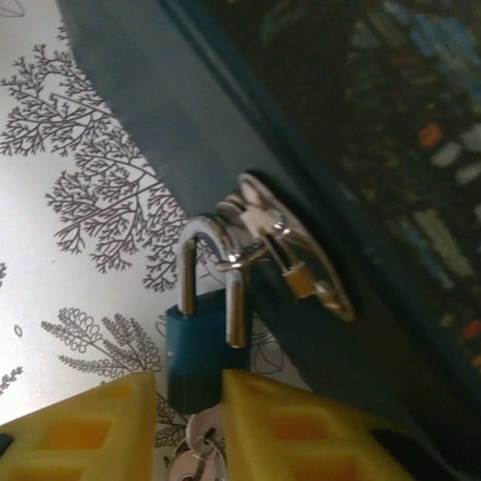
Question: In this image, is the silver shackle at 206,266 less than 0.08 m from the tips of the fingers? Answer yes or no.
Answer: Yes

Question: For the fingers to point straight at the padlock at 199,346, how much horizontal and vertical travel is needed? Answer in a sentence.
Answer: 0.003 m right and 0.012 m up should do it.

